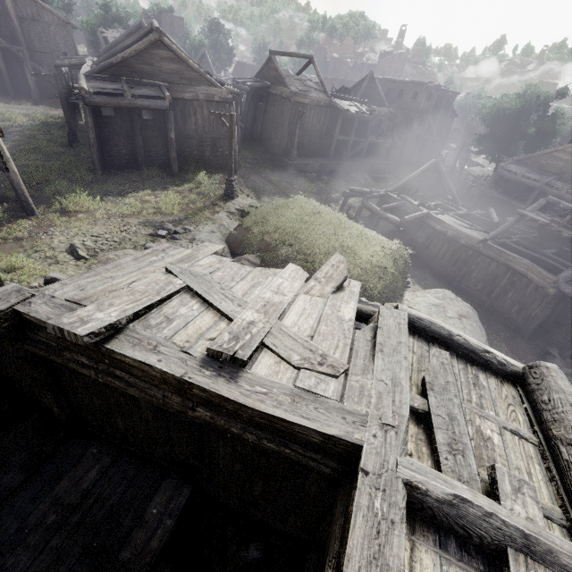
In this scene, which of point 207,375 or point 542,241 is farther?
point 542,241

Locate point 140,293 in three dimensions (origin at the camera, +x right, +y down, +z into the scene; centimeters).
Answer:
(-194, 10, 382)

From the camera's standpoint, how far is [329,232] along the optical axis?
15.5 metres

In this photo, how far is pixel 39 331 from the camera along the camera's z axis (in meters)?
3.50

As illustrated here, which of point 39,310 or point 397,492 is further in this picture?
point 39,310

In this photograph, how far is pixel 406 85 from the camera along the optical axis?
37.3 meters

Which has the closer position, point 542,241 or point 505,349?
point 505,349

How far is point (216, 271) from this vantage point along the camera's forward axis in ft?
16.7

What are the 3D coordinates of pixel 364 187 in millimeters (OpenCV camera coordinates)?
(9015, -11385, 32969)

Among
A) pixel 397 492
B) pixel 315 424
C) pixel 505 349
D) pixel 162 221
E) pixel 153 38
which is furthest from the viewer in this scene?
pixel 153 38

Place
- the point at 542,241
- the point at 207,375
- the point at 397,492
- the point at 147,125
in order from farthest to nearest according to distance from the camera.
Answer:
the point at 542,241
the point at 147,125
the point at 207,375
the point at 397,492

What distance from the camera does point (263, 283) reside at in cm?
493

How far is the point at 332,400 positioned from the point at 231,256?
12494 millimetres

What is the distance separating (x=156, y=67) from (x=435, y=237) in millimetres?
22425

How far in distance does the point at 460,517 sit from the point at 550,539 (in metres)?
0.78

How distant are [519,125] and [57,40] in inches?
2328

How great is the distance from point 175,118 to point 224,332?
22364 millimetres

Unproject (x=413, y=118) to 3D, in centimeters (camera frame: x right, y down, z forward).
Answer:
(1666, -2192, 3741)

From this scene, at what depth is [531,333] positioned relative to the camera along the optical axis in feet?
58.3

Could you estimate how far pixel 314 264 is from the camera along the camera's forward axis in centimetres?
1376

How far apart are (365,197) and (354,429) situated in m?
24.0

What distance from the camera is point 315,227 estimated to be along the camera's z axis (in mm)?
15664

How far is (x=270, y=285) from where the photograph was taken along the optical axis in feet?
15.6
